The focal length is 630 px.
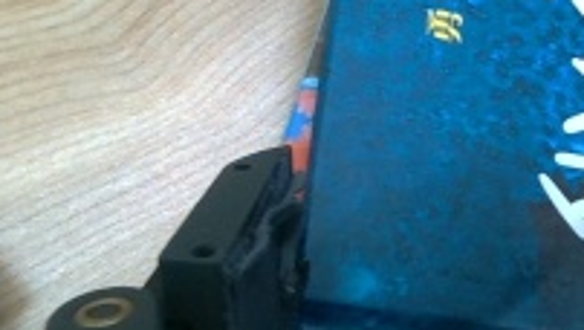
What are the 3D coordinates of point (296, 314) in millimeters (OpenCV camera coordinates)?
(1, 21, 89)

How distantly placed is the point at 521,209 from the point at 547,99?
0.081 feet

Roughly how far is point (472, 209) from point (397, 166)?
2.3cm

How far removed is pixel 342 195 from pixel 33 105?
7.4cm

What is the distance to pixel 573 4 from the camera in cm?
13.0

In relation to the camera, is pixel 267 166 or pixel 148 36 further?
pixel 148 36

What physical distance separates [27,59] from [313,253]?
8.1cm

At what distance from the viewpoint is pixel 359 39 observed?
0.344 ft

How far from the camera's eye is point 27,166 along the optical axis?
0.133 m

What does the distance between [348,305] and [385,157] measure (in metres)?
0.024

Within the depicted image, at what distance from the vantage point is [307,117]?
0.105 meters

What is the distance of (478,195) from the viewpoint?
4.44 inches

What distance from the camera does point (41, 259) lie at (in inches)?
5.02

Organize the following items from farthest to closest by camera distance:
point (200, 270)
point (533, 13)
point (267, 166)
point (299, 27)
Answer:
1. point (299, 27)
2. point (533, 13)
3. point (267, 166)
4. point (200, 270)

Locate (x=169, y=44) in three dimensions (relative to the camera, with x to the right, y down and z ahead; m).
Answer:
(-0.026, -0.026, 0.145)

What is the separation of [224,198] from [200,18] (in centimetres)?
7.4

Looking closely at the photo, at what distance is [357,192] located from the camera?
0.095 meters

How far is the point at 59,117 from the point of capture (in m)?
0.137

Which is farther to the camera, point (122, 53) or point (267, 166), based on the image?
point (122, 53)

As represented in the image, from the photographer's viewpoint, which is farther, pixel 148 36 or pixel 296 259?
pixel 148 36

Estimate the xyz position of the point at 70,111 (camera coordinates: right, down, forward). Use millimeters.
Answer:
(-44, -11, 137)

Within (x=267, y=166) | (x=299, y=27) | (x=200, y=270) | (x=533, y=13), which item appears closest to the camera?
(x=200, y=270)

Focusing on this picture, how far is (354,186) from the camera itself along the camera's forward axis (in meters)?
0.096
